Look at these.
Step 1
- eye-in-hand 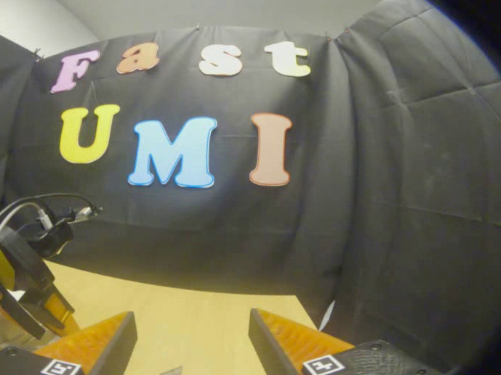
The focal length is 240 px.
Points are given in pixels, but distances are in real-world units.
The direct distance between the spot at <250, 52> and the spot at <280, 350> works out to 47in.
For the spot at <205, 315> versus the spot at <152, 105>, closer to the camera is the spot at <205, 315>.
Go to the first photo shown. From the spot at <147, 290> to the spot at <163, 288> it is 2in.
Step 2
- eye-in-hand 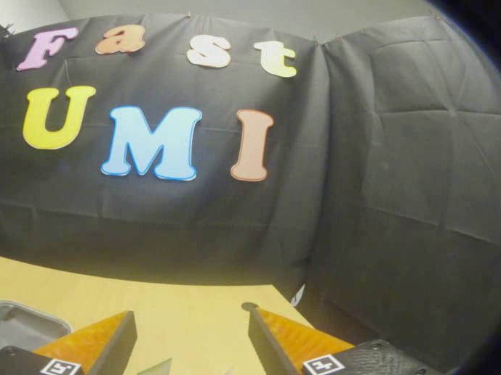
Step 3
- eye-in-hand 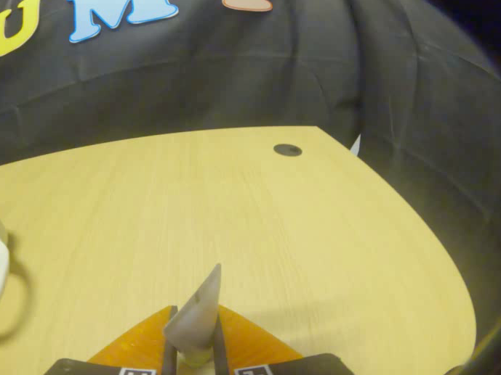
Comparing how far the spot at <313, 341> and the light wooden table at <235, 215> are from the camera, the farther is the light wooden table at <235, 215>.
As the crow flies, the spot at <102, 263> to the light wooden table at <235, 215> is 7in.
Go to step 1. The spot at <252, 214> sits 34in from the camera.
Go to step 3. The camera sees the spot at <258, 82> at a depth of 25in.
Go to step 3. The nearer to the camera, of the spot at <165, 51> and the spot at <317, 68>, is the spot at <165, 51>.
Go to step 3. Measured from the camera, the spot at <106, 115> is 24in away.
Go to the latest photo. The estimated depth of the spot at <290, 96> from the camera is 26in.
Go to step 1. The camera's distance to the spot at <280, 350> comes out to 3in.
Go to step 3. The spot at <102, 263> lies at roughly 8in from the camera.
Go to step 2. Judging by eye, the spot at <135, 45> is 31in from the camera.
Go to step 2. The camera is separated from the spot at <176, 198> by 33in.
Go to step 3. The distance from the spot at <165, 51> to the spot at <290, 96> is 16in.
